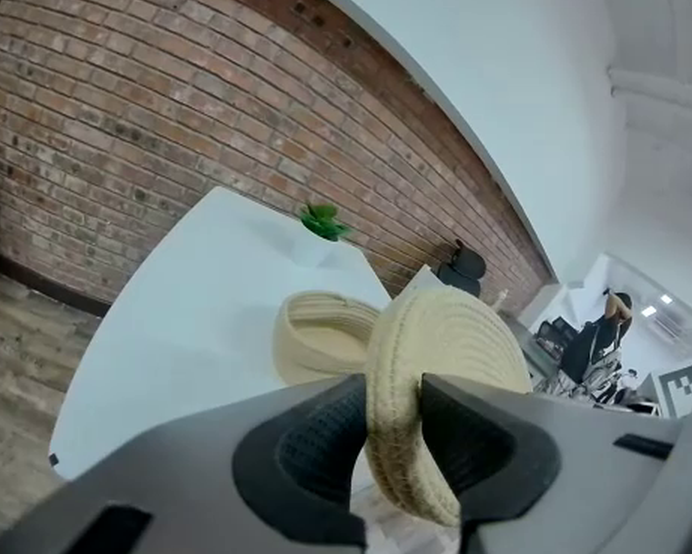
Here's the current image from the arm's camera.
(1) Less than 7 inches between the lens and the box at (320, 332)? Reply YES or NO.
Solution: NO
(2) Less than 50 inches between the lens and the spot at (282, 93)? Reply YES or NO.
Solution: YES
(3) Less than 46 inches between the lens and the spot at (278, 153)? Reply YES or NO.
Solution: YES
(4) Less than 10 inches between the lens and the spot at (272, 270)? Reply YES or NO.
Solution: NO
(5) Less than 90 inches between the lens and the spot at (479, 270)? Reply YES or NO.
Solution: YES
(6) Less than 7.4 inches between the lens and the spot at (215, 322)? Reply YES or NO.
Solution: NO
